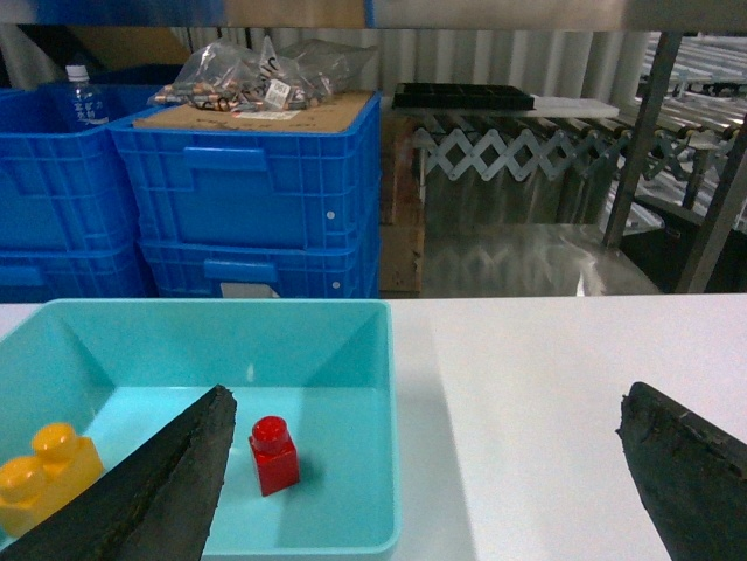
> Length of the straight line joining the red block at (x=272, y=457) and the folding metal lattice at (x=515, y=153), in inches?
In the real scene, the red block at (x=272, y=457) and the folding metal lattice at (x=515, y=153) are separated by 55.0 inches, point to point.
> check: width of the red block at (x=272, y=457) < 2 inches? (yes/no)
Yes
